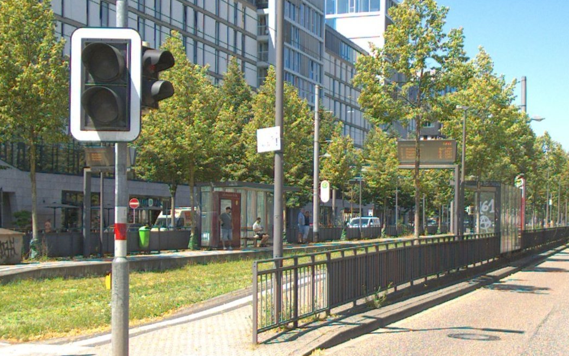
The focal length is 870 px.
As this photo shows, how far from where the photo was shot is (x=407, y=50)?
73.4ft

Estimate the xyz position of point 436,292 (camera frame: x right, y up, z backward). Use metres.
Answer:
(3.32, -2.38, -18.87)

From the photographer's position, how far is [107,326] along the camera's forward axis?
1319 cm

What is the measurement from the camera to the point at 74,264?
86.3 feet

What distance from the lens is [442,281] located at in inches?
807

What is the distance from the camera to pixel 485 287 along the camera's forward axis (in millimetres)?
21450

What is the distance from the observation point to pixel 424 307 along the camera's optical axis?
628 inches

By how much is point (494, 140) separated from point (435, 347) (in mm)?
20407

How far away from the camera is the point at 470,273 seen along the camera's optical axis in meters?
23.6

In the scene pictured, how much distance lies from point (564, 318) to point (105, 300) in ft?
29.5

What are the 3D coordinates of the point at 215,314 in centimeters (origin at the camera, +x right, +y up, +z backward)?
(-118, -223, -1501)

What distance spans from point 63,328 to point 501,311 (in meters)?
8.53

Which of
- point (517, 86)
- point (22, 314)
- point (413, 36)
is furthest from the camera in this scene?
point (517, 86)

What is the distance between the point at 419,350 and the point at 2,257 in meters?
15.9

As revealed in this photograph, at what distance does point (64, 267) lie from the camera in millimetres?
24568

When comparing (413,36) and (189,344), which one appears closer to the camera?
(189,344)

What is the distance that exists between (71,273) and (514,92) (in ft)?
57.2

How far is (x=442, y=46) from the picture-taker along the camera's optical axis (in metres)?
21.7

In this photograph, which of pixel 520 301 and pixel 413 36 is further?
pixel 413 36

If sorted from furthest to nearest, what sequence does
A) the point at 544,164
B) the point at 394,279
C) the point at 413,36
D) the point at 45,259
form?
the point at 544,164 → the point at 45,259 → the point at 413,36 → the point at 394,279

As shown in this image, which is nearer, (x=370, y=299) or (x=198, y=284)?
(x=370, y=299)

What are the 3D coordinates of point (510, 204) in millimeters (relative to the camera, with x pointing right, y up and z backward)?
(8475, -928, -32498)

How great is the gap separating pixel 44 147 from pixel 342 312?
1573 cm
